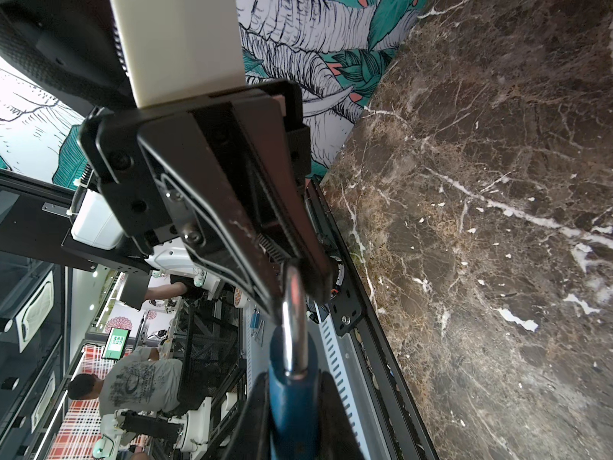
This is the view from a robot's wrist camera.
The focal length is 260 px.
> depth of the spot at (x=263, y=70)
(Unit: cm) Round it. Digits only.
55
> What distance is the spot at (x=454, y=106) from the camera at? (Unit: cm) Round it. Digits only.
37
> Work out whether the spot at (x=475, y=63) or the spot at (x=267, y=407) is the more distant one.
spot at (x=475, y=63)
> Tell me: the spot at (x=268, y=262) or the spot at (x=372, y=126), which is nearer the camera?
spot at (x=268, y=262)
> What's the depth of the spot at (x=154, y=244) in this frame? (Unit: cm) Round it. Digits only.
13
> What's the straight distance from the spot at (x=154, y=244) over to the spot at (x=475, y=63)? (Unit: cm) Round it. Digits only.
43
